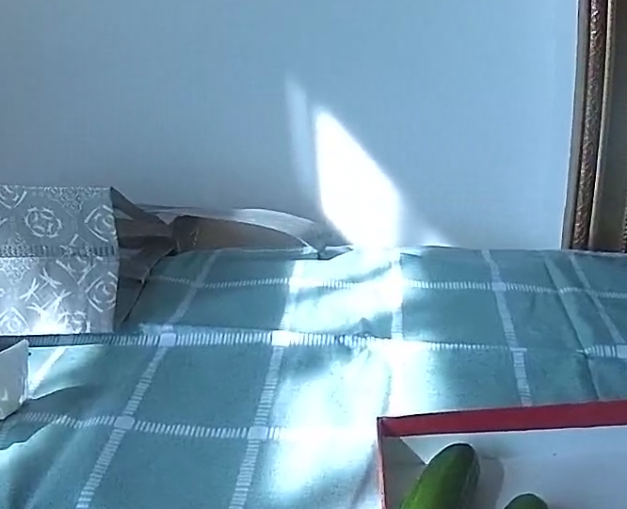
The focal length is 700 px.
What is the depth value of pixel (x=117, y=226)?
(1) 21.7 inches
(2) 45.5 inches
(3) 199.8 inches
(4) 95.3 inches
1

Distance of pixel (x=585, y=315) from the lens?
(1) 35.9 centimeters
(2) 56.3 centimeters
2

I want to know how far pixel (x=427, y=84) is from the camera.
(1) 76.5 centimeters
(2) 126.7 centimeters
1

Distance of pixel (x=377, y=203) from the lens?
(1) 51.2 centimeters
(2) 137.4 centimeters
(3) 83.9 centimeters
3

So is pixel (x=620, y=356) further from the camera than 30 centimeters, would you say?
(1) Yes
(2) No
1

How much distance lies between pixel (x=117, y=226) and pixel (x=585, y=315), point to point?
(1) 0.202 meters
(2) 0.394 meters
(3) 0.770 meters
2

